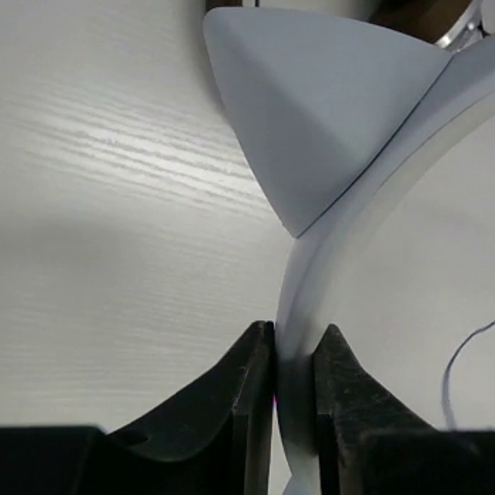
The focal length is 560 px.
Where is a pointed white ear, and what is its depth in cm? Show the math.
Location: (319, 88)
Edges: (212, 10), (378, 151)
Span in pixels = √((378 − 212)² + (151 − 10)²) = 218 px
Physical span ≈ 4.3 cm
Depth = focal length × physical span / span in pixels = 560 × 4.3 / 218 = 11.0 cm
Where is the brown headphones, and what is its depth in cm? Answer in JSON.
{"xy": [433, 6], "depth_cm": 34.6}
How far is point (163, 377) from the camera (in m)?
0.324
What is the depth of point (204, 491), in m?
0.060
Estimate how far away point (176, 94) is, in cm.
31.7
